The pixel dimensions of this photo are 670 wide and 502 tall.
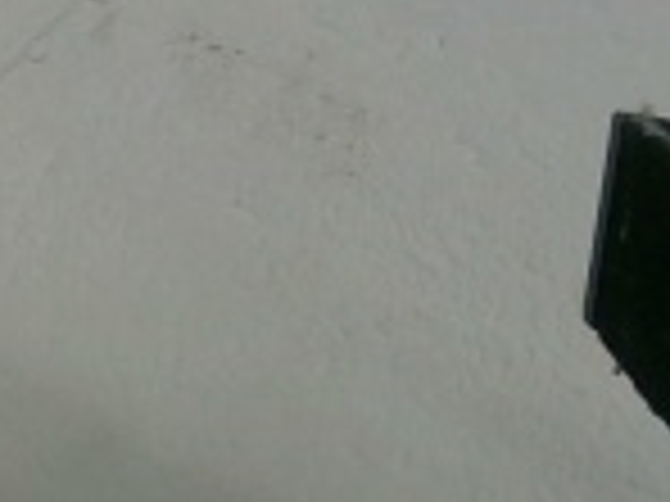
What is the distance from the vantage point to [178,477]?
0.154 m

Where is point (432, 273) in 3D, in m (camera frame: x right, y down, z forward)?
(0.016, 0.004, 0.183)

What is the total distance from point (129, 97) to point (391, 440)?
0.290 ft

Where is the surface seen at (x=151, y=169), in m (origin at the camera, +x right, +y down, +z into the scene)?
(-0.036, -0.016, 0.190)

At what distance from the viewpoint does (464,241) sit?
0.188 m

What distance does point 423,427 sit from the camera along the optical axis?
165mm

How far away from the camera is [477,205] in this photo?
0.635 feet

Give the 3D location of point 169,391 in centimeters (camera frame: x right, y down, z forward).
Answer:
(-2.7, 2.3, 16.3)

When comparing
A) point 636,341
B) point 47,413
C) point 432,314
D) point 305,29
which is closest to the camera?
point 636,341

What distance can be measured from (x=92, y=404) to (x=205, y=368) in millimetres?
20

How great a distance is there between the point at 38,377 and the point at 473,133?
0.099 metres

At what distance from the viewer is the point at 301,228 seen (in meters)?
0.185

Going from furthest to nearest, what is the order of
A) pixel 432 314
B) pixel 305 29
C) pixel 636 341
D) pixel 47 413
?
pixel 305 29 > pixel 432 314 > pixel 47 413 > pixel 636 341

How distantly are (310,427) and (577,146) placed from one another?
0.272ft

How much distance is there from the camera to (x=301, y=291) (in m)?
0.177

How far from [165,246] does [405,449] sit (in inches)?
2.14

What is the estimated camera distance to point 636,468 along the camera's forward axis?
16.6cm

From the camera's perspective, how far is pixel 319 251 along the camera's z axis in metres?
0.183

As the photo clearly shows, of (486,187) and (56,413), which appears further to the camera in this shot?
(486,187)

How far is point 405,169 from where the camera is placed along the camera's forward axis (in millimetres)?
197

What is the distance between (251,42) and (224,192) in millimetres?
43

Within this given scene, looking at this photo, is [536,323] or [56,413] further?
[536,323]

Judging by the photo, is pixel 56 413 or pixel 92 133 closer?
pixel 56 413
